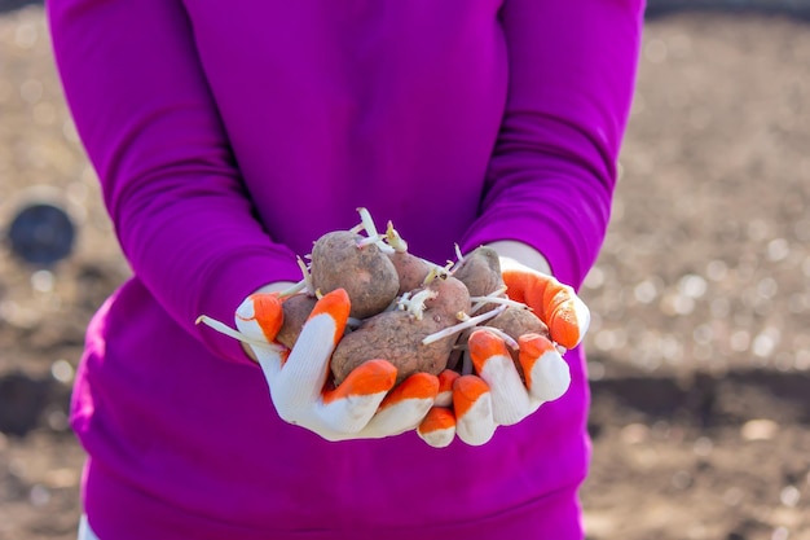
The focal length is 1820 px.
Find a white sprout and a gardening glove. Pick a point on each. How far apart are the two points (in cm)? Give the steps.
White sprout: at (236, 333), depth ≈ 117.9 cm
Gardening glove: at (313, 374), depth ≈ 112.9 cm
Gap across the image ≈ 5.8 cm
Depth gap = 117.9 - 112.9 = 5.0 cm
Straight-line distance = √(gap across the image² + depth gap²) = √(5.8² + 5.0²) = 7.7 cm
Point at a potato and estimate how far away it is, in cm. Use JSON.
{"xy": [405, 336], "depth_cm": 114.9}
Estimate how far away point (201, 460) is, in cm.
135.5
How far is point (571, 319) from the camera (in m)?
1.170
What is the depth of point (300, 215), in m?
1.370
